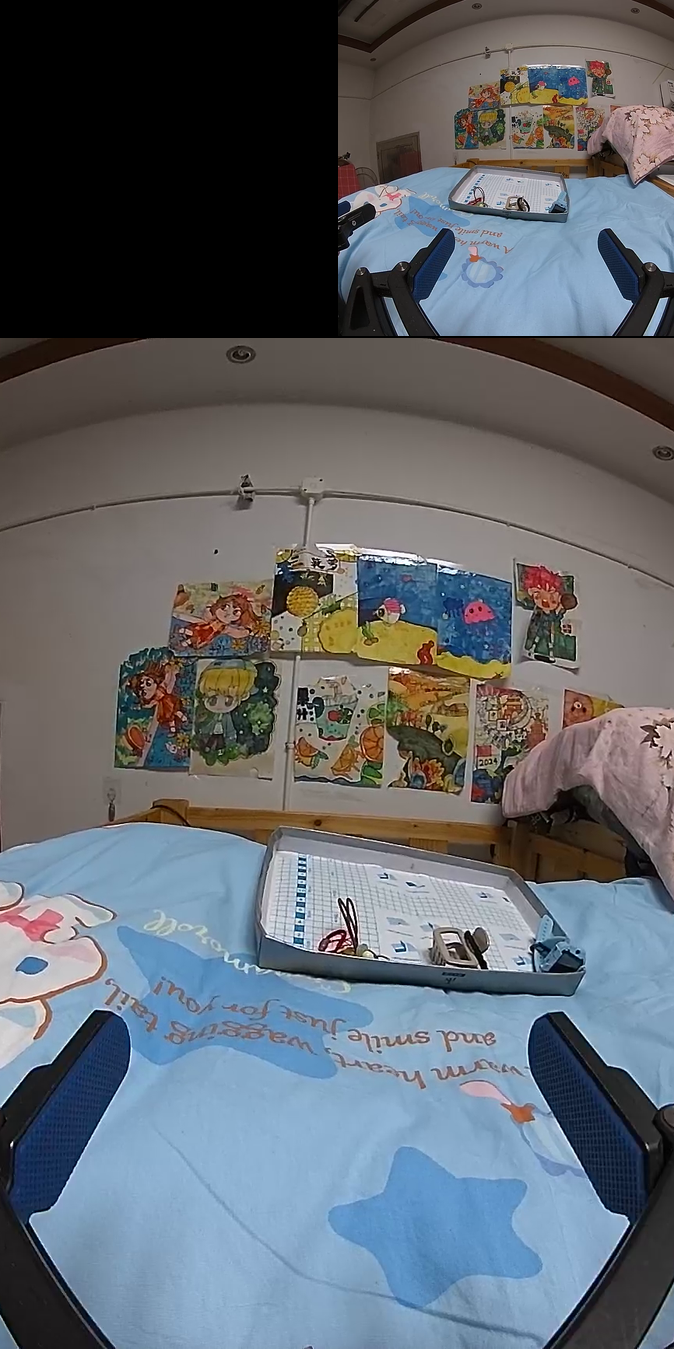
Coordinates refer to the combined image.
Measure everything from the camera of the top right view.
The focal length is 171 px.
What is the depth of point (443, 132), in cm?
150.4
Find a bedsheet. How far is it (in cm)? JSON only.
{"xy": [551, 272], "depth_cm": 23.0}
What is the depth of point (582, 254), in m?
0.25
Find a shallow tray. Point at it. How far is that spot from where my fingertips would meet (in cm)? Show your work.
Where the fingertips would meet: at (526, 228), depth ≈ 12.9 cm
Shallow tray: at (508, 215), depth ≈ 45.6 cm
Ahead = object depth − fingertip depth = 45.6 − 12.9 = 32.7 cm
Right of the fingertips ≈ -4.5 cm
Down from the fingertips ≈ 5.4 cm
Distance = √(ahead² + right² + down²) = √(32.7² + (-4.5)² + 5.4²) = 33.4 cm
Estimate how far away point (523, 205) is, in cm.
48.6
